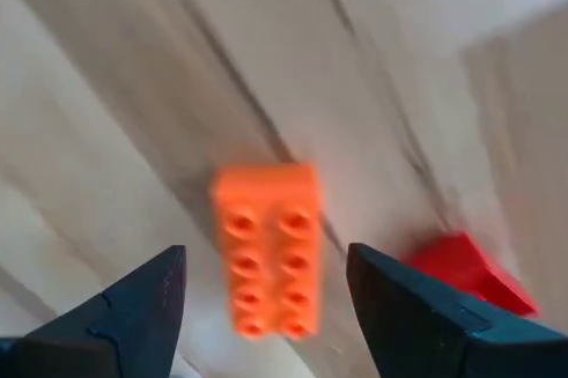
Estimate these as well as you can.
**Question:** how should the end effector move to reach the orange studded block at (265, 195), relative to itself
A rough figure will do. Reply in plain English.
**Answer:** Relative to the jaws and in their own frame, the orange studded block is 2 millimetres to the left, 18 millimetres up and 4 millimetres forward.

